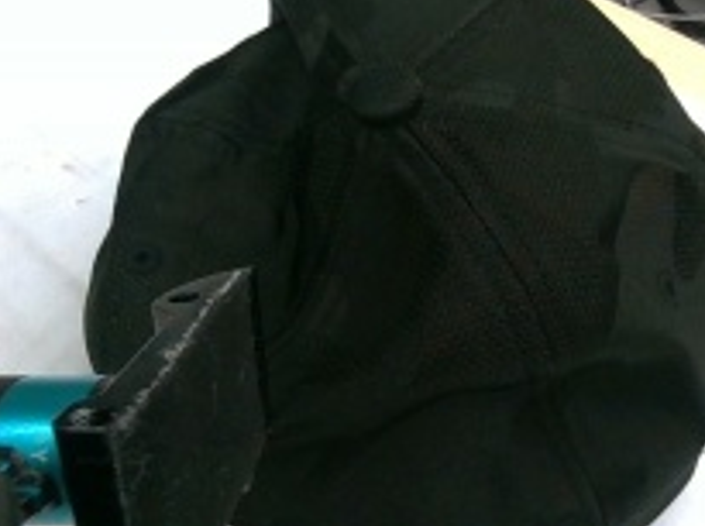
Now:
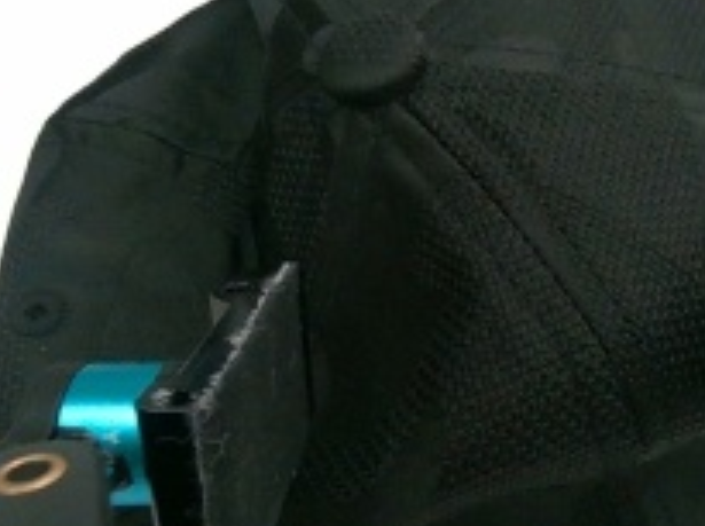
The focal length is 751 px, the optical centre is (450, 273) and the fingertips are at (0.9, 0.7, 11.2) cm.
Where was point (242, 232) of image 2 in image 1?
[285, 207]
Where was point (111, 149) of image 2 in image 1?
[190, 143]
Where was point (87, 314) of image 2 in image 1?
[176, 260]
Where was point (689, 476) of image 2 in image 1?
[599, 397]
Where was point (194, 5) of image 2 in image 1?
[251, 33]
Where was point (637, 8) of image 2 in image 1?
[575, 61]
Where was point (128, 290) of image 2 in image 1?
[204, 245]
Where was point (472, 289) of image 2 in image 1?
[443, 251]
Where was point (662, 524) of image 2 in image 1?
[576, 426]
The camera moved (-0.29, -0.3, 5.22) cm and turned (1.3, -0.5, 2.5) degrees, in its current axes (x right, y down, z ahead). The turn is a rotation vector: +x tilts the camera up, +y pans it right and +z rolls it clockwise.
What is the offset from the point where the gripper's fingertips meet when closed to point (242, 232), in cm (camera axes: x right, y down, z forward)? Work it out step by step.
Match in image 1: (285, 207)
Lens distortion: small
With the camera's turn undone = (285, 207) rotated by (-1.3, 0.5, -2.5) degrees = (290, 231)
Disparity in x = 290 - 242 = 48 px
Pixels from centre = 290 - 450 = -160 px
Depth = (focal length × move right - pixels from centre × move ahead) / disparity = (751 × (-0.29) - (-160) × 5.22) / 48 = (-217.79 - (-835.2)) / 48 = 617.41 / 48 = 12.9 cm
Right of the camera = (x - centre x) × depth / focal length = (242 - 450) × 12.9 / 751 = -3.6 cm
Down from the camera = (y - centre y) × depth / focal length = (232 - 273) × 12.9 / 751 = -0.7 cm
From the fingertips = (right, down, depth) - fingertips = (-3.6, -0.7, 12.9) - (0.9, 0.7, 11.2) = (-4.5, -1.4, 1.7) cm
Between the fingers? no
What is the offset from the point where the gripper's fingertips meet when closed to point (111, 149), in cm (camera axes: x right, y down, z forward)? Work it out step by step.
Match in image 1: (190, 143)
Lens distortion: small
With the camera's turn undone = (190, 143) rotated by (-1.3, 0.5, -2.5) degrees = (193, 172)
Disparity in x = 193 - 111 = 82 px
Pixels from centre = 193 - 450 = -257 px
Depth = (focal length × move right - pixels from centre × move ahead) / disparity = (751 × (-0.29) - (-257) × 5.22) / 82 = (-217.79 - (-1341.54)) / 82 = 1123.75 / 82 = 13.7 cm
Right of the camera = (x - centre x) × depth / focal length = (111 - 450) × 13.7 / 751 = -6.2 cm
Down from the camera = (y - centre y) × depth / focal length = (149 - 273) × 13.7 / 751 = -2.3 cm
From the fingertips = (right, down, depth) - fingertips = (-6.2, -2.3, 13.7) - (0.9, 0.7, 11.2) = (-7.1, -3.0, 2.5) cm
Between the fingers? no
